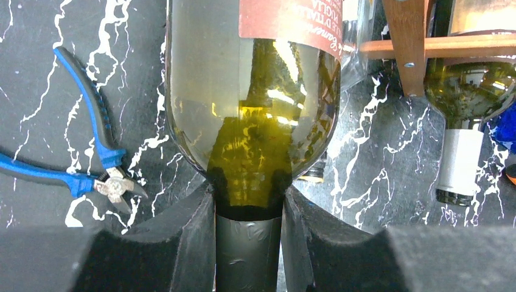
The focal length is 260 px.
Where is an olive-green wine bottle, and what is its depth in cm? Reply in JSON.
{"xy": [253, 54], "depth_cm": 9.0}
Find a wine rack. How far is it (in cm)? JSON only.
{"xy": [409, 48], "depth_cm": 19.0}
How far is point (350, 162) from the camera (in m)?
0.305
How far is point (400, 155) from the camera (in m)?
0.321
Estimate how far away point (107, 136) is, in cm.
22.8
